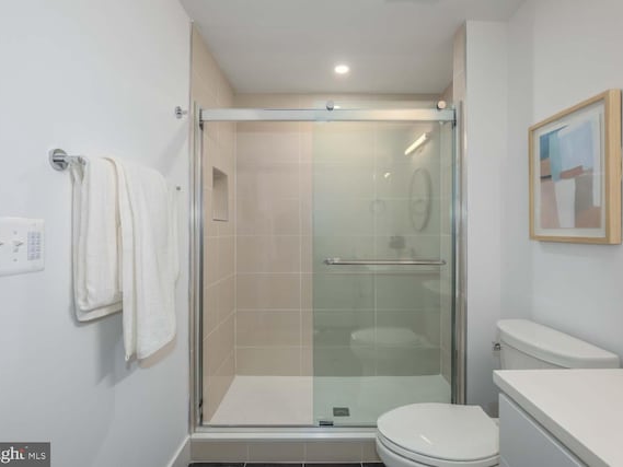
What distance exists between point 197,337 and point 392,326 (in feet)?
3.74

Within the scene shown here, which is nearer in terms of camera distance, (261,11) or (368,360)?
(261,11)

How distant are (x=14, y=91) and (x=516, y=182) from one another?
1880 millimetres

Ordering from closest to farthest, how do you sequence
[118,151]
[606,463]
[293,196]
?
[606,463], [118,151], [293,196]

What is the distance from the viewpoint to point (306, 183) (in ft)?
8.31

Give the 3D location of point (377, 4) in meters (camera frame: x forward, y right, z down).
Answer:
(1.59, 0.32, -1.12)

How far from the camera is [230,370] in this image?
7.91 feet

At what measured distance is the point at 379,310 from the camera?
6.57ft

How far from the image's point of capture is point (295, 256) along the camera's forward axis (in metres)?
2.53

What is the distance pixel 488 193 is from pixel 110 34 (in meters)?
1.76

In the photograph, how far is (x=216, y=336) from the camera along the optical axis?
212 centimetres

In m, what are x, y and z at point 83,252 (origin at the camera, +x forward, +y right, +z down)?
(0.92, -0.62, 0.05)

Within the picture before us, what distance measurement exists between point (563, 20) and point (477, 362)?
5.32ft

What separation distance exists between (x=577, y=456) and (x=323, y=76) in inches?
93.5

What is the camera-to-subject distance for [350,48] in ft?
6.50

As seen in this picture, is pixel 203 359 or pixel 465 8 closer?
pixel 465 8

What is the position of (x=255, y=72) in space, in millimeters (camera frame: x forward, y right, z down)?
(2312, -386, -1129)

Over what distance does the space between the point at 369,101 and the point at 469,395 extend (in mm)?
2168

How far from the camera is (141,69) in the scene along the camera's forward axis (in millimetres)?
1279

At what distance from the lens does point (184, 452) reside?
1.68m

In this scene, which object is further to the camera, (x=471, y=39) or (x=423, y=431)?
(x=471, y=39)

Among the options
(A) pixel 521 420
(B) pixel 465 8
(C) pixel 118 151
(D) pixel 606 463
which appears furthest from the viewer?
(B) pixel 465 8

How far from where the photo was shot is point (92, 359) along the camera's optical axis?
101 centimetres
